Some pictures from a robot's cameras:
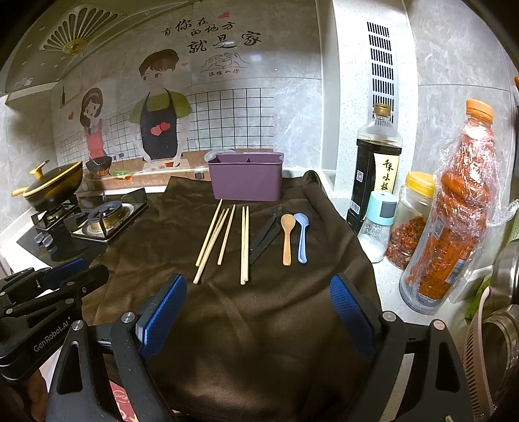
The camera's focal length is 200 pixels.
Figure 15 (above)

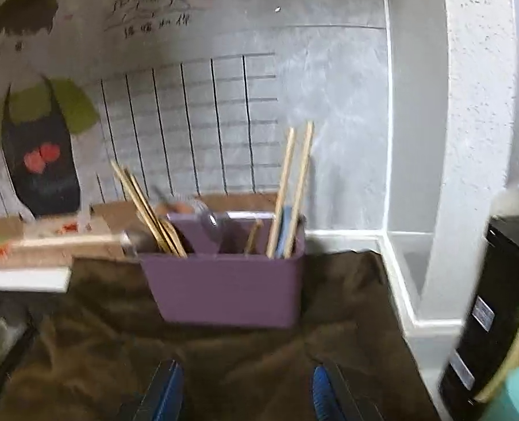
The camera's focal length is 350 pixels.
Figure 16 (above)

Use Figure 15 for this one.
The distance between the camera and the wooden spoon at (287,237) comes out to 362 millimetres.
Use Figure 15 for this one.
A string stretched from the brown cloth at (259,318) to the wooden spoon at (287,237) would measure 172 millimetres.
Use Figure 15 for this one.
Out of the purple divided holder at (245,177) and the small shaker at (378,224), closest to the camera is the small shaker.
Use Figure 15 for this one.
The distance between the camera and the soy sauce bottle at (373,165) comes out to 298 millimetres.
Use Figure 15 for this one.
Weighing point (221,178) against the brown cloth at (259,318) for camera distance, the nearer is the brown cloth at (259,318).
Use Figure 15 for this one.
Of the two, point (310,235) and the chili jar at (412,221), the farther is point (310,235).
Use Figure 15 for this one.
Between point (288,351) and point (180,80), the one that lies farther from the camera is point (180,80).
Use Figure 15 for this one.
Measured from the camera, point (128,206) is 492 millimetres away.
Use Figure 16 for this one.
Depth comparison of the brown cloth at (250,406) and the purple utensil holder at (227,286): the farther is the purple utensil holder.
